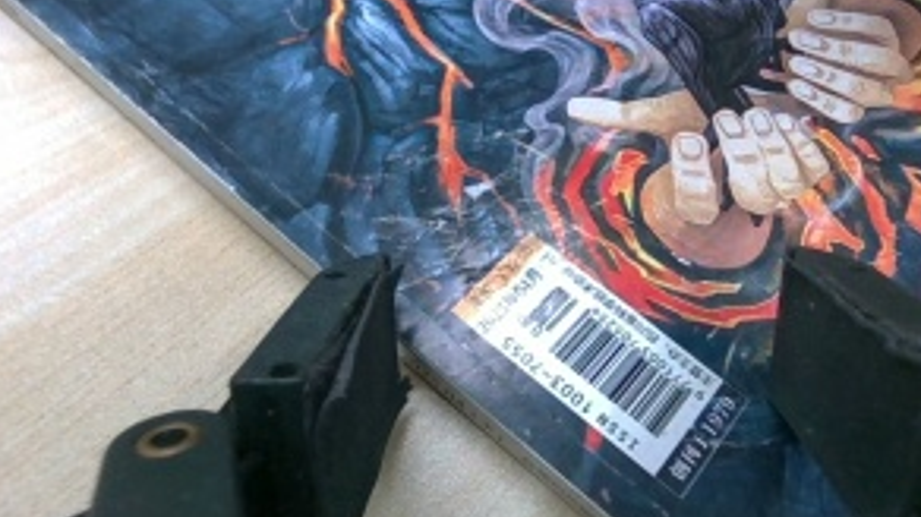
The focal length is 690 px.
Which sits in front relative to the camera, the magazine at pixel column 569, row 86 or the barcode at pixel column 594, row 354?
barcode
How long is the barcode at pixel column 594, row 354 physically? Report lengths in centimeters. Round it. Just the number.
2
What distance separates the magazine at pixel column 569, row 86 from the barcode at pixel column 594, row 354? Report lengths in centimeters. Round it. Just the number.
6
